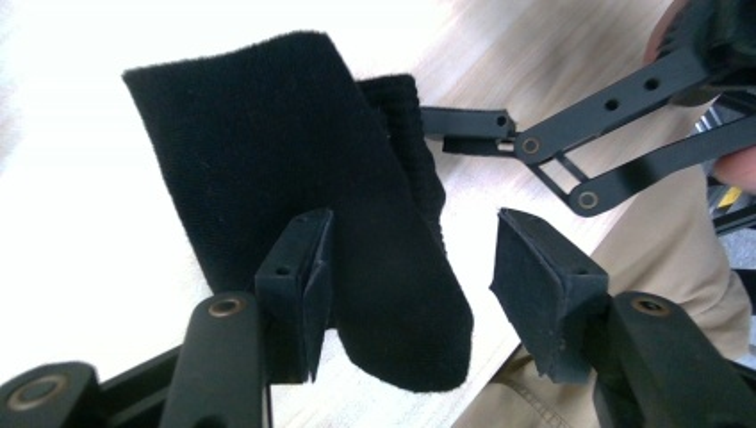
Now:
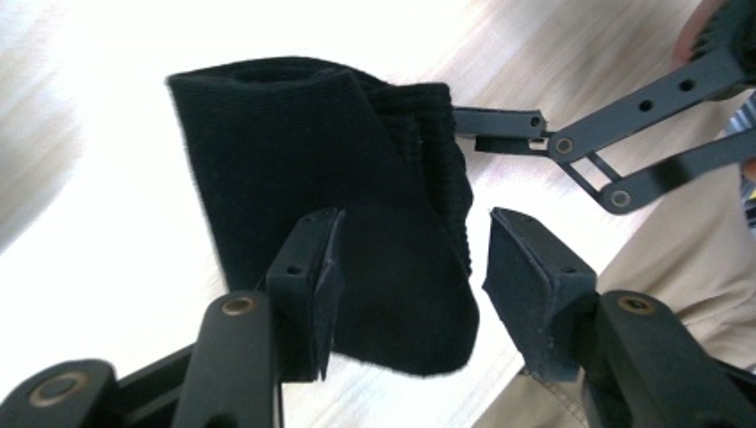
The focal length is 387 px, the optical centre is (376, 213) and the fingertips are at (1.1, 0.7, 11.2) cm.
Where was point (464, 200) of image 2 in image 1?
[437, 198]
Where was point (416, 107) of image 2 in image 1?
[381, 100]
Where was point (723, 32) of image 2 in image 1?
[687, 31]
